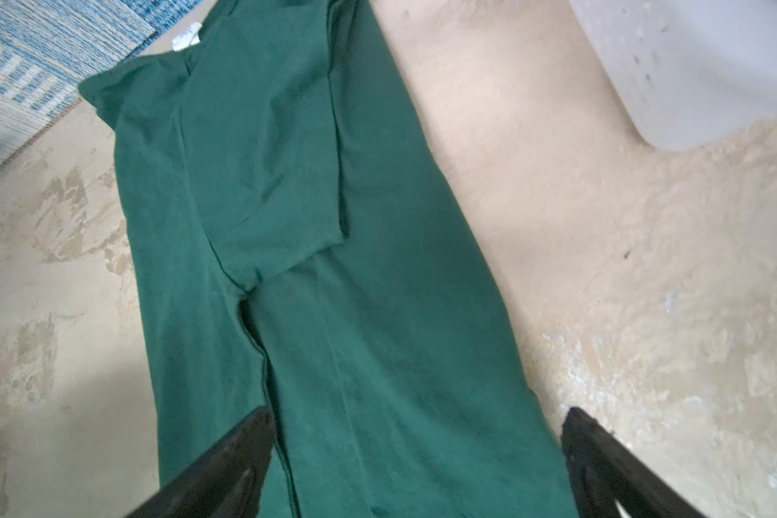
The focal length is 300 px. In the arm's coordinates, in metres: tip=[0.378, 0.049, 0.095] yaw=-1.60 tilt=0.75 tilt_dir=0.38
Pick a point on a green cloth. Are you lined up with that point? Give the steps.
Green cloth: at (366, 321)
Spot straight below the gripper: (463, 387)
Offset right in the image ≈ -0.060 m
Offset up in the image ≈ 0.034 m
Image right, in the arm's axes = (cos(yaw), sin(yaw)) = (cos(-1.60), sin(-1.60)) = (-0.029, -1.000)
Image up, in the arm's axes = (-sin(yaw), cos(yaw)) = (1.000, -0.029)
Move = offset right × image right + offset up × image up = -0.060 × (-0.029, -1.000) + 0.034 × (1.000, -0.029) = (0.036, 0.059) m
Target = tip + move = (0.378, 0.049) + (0.036, 0.059) = (0.414, 0.108) m
Length of the move = √(0.036² + 0.059²) = 0.069 m
Lined up (within 0.02 m)? 0.069 ≥ 0.02, so no
